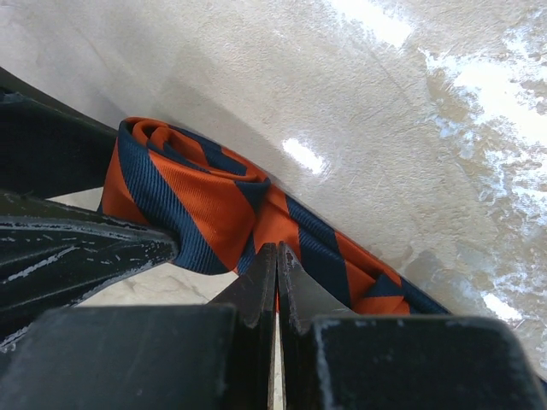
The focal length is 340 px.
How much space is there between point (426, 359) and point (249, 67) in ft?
0.481

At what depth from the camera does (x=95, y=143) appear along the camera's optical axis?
15.7cm

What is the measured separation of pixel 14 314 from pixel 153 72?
0.126 meters

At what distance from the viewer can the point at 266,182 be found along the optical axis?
0.147m

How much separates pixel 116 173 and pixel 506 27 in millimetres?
151

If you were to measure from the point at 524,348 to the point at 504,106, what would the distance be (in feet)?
0.310

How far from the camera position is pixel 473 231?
0.130 meters

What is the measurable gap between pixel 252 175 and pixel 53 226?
7.7 centimetres

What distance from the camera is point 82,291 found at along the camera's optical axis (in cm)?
12.5

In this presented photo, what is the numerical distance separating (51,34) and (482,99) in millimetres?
232

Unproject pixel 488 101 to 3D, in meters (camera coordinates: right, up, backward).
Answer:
(0.074, 0.039, -0.118)

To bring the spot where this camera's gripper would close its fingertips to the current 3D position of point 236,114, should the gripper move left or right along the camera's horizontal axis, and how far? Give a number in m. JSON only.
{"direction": "left", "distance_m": 0.020}

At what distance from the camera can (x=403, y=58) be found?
12.6cm

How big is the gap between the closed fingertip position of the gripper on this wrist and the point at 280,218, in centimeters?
1.5

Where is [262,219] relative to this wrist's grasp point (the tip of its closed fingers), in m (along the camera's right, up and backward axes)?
(-0.007, 0.013, -0.006)

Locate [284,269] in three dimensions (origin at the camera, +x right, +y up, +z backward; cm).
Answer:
(0.1, -1.9, -10.9)

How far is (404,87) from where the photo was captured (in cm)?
12.8

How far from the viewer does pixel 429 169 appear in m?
0.131

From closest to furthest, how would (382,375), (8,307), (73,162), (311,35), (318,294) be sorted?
(382,375)
(318,294)
(8,307)
(311,35)
(73,162)

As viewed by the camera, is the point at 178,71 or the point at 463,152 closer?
the point at 463,152

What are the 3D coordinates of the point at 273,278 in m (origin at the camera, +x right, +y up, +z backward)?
(-0.002, -0.021, -0.102)

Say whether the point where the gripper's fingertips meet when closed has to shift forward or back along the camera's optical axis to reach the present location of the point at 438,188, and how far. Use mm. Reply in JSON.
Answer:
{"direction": "back", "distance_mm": 18}

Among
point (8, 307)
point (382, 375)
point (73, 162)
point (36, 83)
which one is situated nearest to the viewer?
point (382, 375)

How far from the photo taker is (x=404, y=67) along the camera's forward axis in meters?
0.126

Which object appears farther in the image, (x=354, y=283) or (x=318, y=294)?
(x=354, y=283)

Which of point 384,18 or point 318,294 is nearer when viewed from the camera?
point 318,294

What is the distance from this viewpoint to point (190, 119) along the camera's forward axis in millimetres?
171
